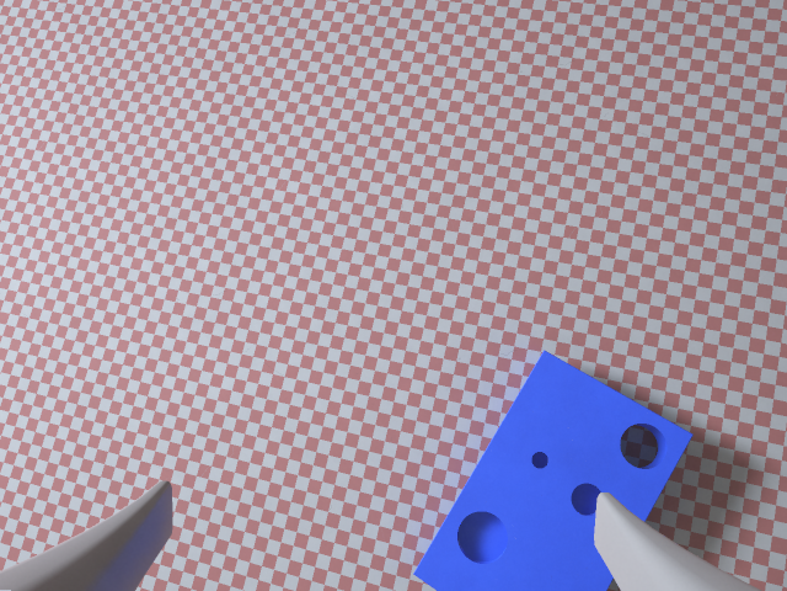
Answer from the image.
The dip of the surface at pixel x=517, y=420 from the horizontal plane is 0 deg.
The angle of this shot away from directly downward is 16 deg.
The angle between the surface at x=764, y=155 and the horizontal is 0 deg.
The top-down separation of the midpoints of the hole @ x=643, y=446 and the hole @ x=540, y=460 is 6.5 cm.
